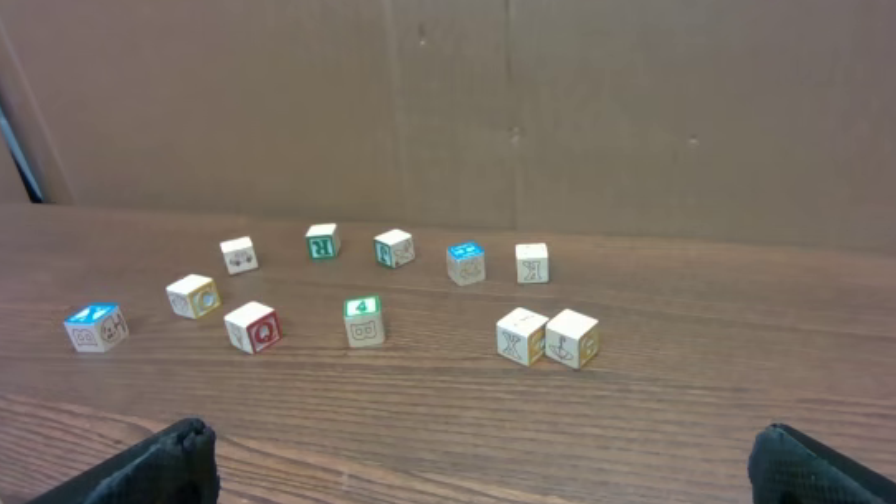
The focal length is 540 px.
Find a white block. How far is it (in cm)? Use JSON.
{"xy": [521, 326], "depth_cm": 40.8}
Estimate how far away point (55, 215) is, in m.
0.810
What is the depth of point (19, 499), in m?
0.322
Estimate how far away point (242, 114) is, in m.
0.707
